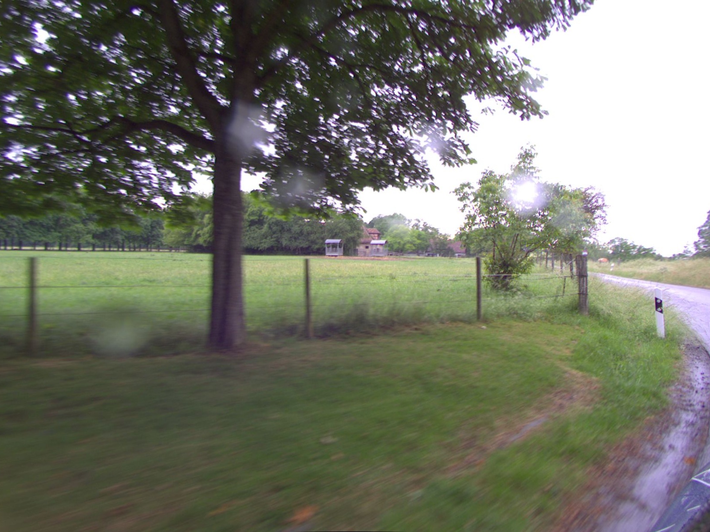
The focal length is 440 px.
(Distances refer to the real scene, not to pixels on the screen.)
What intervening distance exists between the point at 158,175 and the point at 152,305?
2924mm

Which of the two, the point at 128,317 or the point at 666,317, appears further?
the point at 666,317

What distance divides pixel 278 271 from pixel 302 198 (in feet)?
43.5

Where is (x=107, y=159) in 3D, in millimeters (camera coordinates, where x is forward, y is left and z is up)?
(9794, 5541, 2284)

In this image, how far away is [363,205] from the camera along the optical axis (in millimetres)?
8110

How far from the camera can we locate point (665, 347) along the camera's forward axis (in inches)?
297

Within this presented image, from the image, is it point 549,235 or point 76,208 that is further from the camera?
point 549,235

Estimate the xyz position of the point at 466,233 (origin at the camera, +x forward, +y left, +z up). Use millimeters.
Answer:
(12610, -3190, 905)

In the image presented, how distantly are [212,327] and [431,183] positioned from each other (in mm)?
5622

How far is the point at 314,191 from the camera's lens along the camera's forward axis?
8951 millimetres

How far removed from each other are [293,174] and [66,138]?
443cm

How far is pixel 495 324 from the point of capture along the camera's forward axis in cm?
839

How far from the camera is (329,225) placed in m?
77.2

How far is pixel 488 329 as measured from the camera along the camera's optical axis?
26.2 feet

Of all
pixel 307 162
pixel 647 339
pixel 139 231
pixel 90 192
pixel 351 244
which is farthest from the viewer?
pixel 351 244

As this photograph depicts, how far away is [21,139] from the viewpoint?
8022 mm

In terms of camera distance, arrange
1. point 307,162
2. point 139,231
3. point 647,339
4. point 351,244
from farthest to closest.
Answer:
point 351,244, point 139,231, point 647,339, point 307,162

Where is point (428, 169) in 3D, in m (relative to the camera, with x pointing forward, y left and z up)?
(9.16, -1.53, 1.95)

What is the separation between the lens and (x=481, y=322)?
8.47 meters

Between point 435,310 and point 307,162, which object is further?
point 435,310

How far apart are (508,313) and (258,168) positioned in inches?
224

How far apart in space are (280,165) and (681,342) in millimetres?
8112

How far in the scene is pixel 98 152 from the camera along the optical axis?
848 cm
